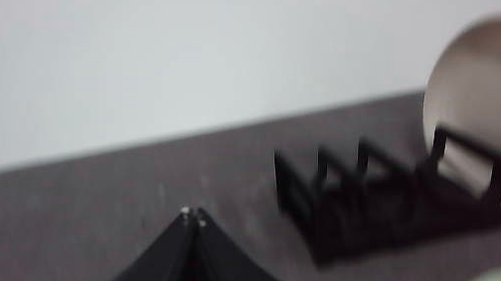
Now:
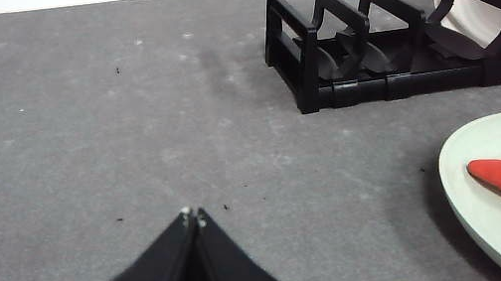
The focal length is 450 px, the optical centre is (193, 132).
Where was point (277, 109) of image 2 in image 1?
[293, 262]
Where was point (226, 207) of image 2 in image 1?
out of view
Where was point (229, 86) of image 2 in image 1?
[247, 236]
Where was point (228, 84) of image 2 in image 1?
[246, 234]
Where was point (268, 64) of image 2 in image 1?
[281, 212]
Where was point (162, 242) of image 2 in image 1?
on the gripper
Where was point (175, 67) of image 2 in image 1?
hidden
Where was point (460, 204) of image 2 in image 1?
out of view
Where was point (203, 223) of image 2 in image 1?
on the gripper
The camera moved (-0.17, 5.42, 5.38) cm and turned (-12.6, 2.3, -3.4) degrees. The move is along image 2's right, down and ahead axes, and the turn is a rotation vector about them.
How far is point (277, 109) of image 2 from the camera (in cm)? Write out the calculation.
Same point in image 1: (293, 262)
Lens distortion: small
With the camera's turn undone = (293, 262) rotated by (12.6, -2.3, 3.4) degrees = (266, 164)
Shift in y = 164 - 109 = 55 px
Pixels from centre = 164 - 132 = 32 px
Depth = (focal length · move down - pixels from centre · move ahead) / shift = (450 · 5.42 - 32 · 5.38) / 55 = (2439 - 172.16) / 55 = 2266.84 / 55 = 41.2 cm
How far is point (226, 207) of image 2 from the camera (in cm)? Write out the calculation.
Same point in image 1: out of view, so can't triangulate
Depth by eye ≈ 31.1 cm
